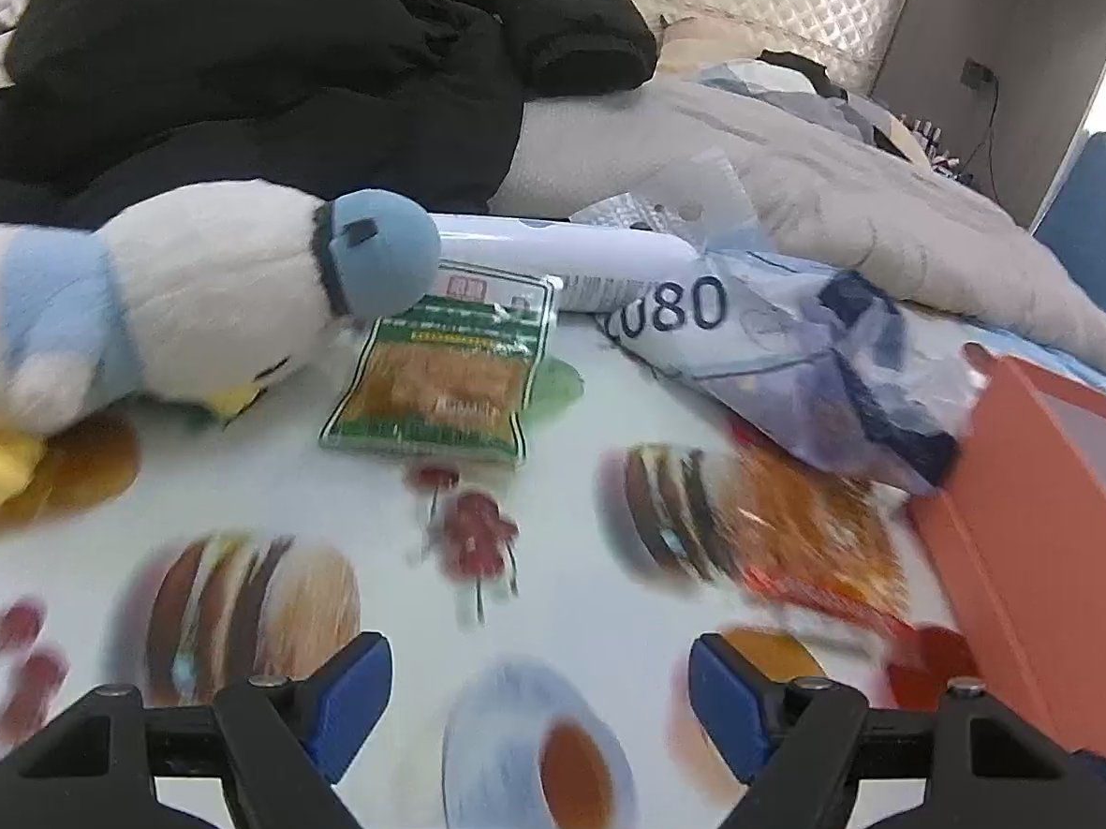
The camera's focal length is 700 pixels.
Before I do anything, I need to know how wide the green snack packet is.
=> 3.7 inches
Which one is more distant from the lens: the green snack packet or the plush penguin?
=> the green snack packet
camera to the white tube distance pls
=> 16.5 inches
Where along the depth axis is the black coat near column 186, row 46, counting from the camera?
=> 14.6 inches
